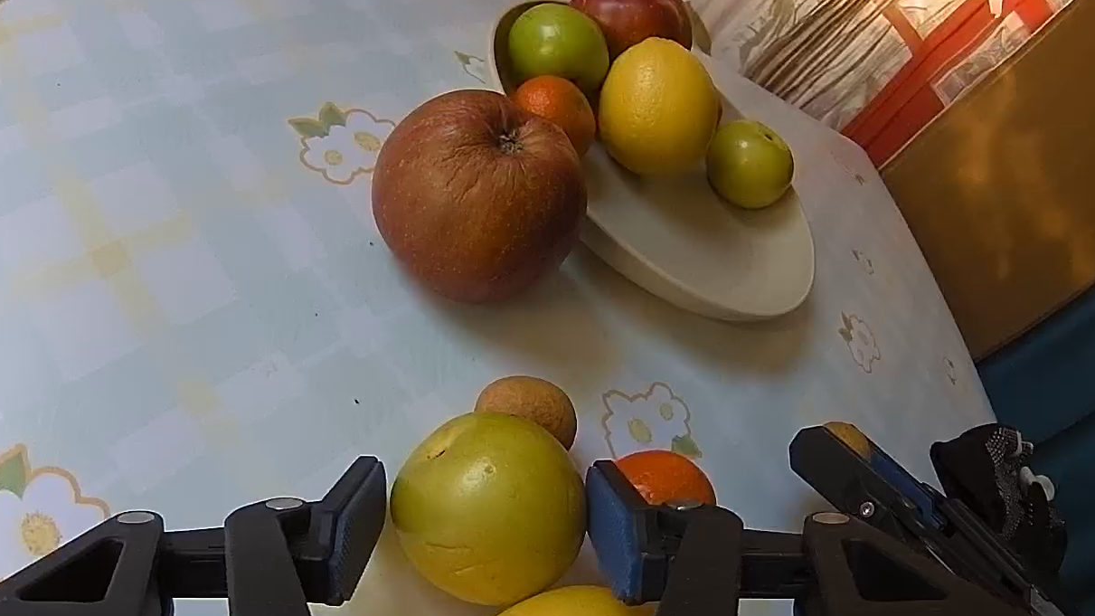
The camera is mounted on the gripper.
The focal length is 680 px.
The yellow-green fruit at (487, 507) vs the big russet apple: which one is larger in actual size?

big russet apple

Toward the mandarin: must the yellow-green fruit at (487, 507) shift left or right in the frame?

right

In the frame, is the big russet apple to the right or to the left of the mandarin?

left

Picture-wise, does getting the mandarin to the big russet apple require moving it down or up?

up

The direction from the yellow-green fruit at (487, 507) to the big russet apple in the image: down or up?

up

